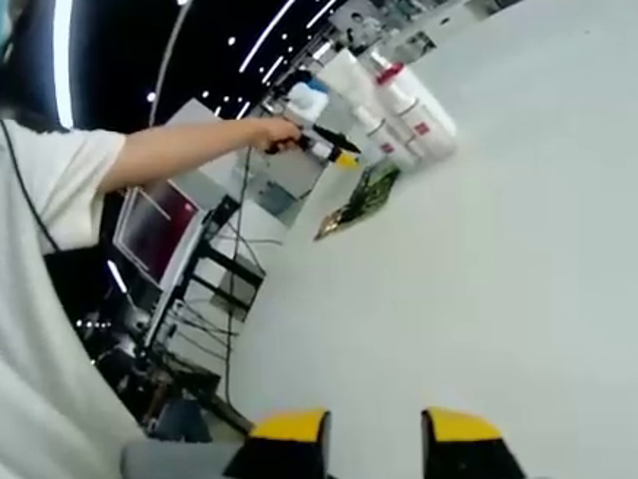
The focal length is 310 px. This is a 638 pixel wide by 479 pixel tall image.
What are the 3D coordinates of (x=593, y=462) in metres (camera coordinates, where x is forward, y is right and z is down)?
(0.068, 0.124, 0.101)

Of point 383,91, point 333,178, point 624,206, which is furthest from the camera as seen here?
point 333,178

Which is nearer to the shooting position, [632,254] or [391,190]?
[632,254]

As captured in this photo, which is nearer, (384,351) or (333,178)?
(384,351)

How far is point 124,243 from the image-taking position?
2.734ft

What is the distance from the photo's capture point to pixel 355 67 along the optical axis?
34.6cm

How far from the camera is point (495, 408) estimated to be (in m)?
0.135

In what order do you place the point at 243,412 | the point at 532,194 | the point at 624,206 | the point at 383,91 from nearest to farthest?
1. the point at 624,206
2. the point at 532,194
3. the point at 383,91
4. the point at 243,412

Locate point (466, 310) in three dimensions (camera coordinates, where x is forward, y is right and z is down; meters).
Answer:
(0.198, 0.106, 0.050)

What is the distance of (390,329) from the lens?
0.253 m

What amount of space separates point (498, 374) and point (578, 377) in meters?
0.052

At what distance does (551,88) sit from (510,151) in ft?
0.418

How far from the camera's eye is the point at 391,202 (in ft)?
1.299

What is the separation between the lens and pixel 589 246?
0.459ft

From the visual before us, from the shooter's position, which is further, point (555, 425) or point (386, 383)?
point (386, 383)

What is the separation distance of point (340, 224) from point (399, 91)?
229 mm

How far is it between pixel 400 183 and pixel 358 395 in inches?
11.32

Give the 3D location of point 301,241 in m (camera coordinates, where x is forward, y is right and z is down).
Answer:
(0.599, -0.034, 0.004)

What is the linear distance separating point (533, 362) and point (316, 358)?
0.234m

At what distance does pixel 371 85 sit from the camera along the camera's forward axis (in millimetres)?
355

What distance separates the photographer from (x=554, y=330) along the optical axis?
0.436 ft

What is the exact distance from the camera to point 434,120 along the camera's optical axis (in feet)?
1.084

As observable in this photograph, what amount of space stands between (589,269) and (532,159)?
0.137 metres
